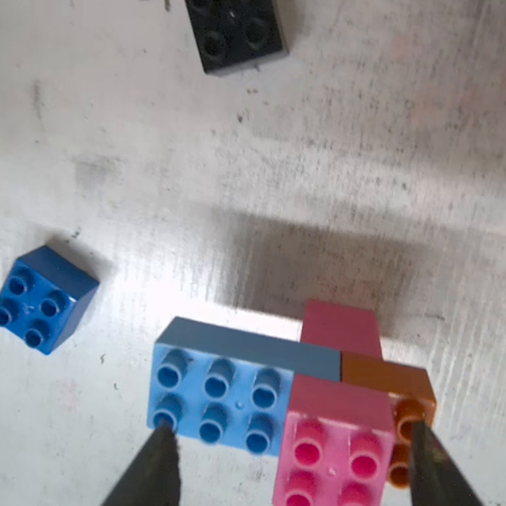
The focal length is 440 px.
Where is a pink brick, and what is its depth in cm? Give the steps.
Pixel: (339, 425)
Opposite edges: (282, 444), (389, 465)
Size in the image = √((389 − 282)² + (465 − 444)²) = 109 px
Physical size ≈ 3.0 cm
Depth = focal length × physical size / size in the image = 440 × 3.0 / 109 = 12.1 cm
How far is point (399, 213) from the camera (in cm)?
19.5
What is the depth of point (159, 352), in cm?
14.7
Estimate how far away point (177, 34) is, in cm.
18.9
